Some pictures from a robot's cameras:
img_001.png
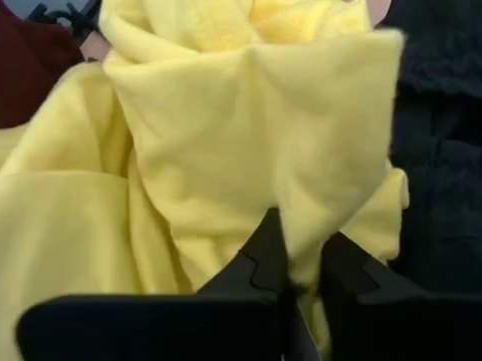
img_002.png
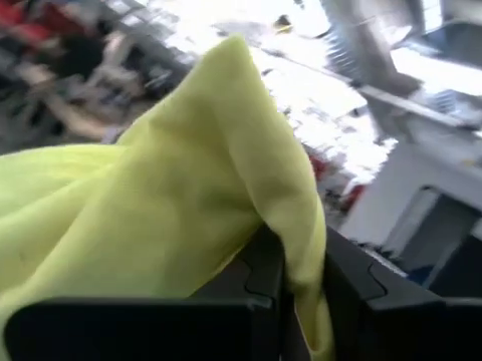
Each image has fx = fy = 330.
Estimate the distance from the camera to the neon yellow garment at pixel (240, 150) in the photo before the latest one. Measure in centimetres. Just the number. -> 9.4
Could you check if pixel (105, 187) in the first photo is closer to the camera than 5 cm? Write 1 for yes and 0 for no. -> 0
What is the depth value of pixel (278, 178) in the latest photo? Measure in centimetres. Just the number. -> 8.5
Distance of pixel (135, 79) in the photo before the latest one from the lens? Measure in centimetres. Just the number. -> 9.5
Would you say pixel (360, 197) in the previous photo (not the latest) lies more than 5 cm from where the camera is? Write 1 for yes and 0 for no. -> 1
